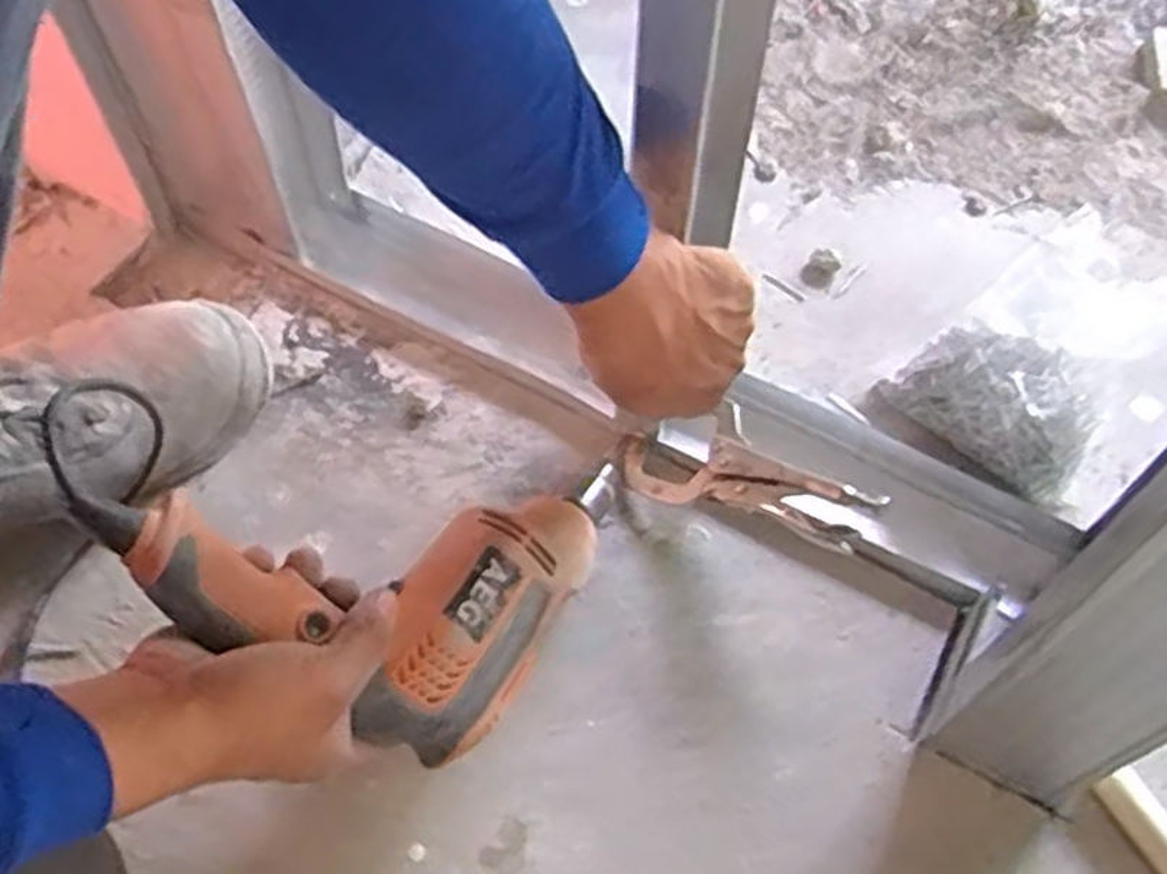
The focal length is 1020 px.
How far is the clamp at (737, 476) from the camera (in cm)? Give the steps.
Endpoints: (627, 433), (886, 507)
Actual size ~ 16.1 cm
Apparent size = sqrt((886 - 627)**2 + (507 - 433)**2) = 269 px
Distance from the camera = focal length * actual size / apparent size = 1020 * 16.1 / 269 = 61.0 cm
